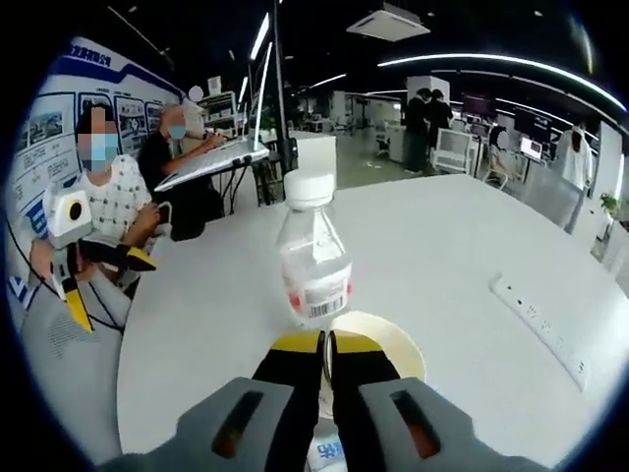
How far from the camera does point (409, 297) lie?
25.2 cm

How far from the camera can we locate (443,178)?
68.1 centimetres

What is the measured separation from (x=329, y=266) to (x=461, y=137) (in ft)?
8.812

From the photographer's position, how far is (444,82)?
126.76 inches

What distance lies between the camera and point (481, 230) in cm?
37.5

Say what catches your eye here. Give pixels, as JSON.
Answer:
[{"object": "white paper cup", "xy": [393, 345]}, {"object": "water bottle", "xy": [314, 261]}]

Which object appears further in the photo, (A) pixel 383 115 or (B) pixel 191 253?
(A) pixel 383 115

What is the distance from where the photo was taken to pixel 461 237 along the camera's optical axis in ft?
1.167

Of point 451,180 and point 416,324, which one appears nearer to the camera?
point 416,324

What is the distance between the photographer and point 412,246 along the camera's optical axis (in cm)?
34.4

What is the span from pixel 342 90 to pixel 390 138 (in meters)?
1.994

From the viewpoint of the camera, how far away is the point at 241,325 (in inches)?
8.90

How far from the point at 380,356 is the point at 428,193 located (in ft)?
1.921

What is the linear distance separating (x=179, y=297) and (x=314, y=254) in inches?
10.49

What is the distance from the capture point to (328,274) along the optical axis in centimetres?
14.2

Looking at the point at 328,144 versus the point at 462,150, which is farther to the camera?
the point at 462,150

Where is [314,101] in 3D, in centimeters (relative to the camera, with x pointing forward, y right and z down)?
(438.6, -20.4, -345.3)

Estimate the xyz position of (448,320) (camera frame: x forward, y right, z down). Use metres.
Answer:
(0.212, 0.158, 0.102)
